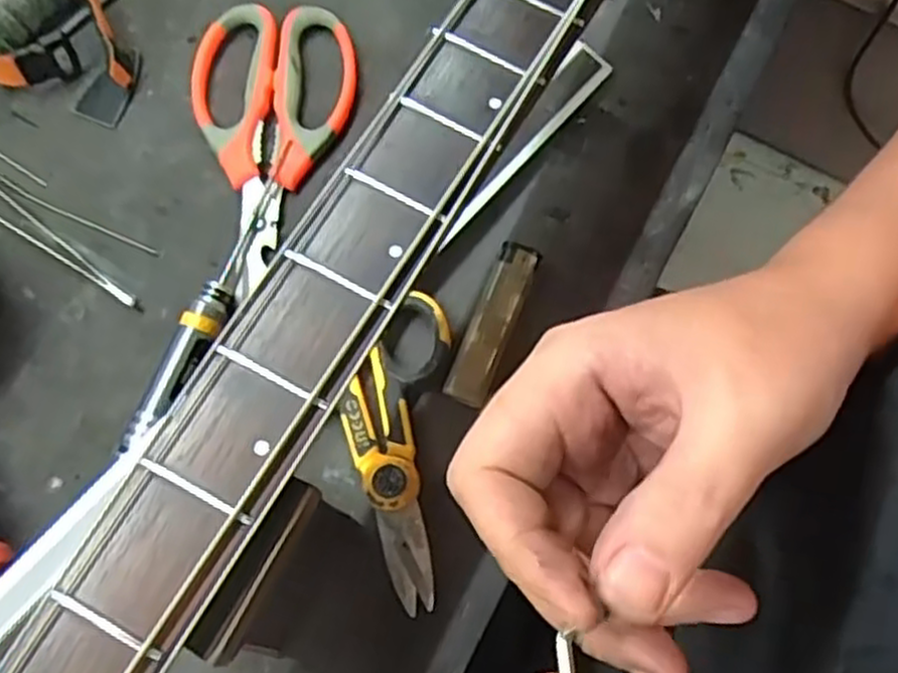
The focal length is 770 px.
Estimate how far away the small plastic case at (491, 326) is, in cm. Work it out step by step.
Opposite edges: (522, 245), (460, 403)
True size ~ 7.9 cm
Size in pixels = sqrt((522 - 460)**2 + (403 - 245)**2) = 170 px
Depth = focal length * true size / size in pixels = 770 * 7.9 / 170 = 35.8 cm
